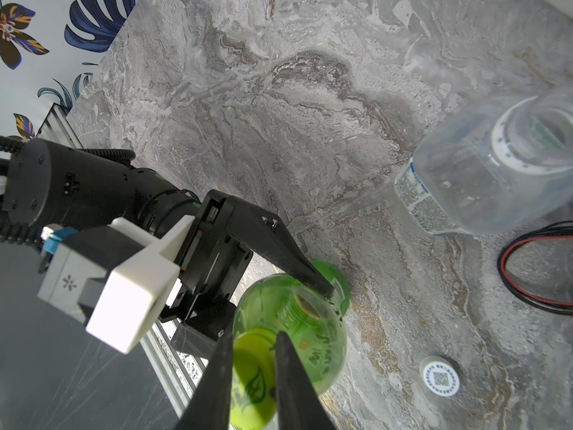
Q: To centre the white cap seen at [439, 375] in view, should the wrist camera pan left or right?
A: right
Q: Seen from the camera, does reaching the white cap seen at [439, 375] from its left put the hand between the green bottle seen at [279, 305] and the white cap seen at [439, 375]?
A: yes
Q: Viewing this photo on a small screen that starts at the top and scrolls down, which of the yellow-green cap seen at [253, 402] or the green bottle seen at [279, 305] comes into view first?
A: the green bottle
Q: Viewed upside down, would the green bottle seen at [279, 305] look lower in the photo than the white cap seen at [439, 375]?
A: yes
